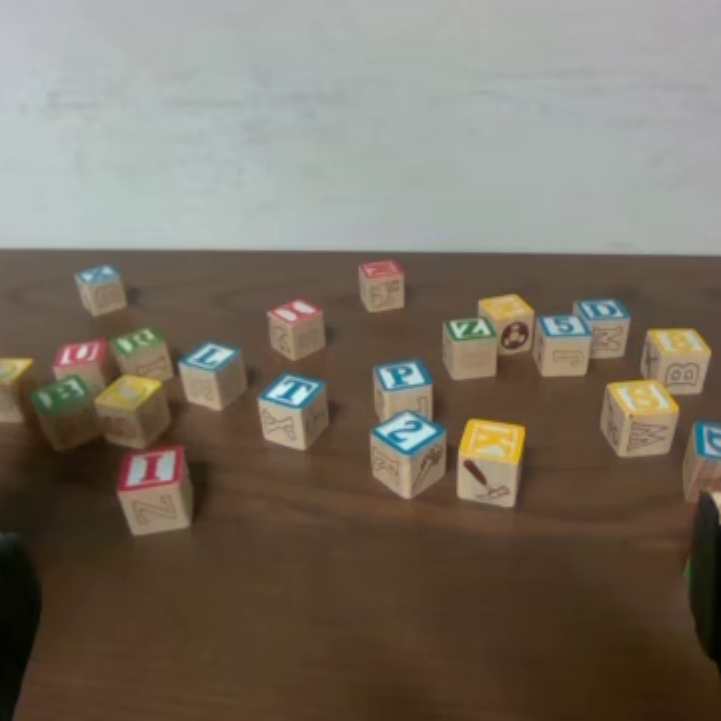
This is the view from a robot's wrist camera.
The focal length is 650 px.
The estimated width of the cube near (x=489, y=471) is 2.9 cm.
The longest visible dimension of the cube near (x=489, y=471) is 4.2 cm.
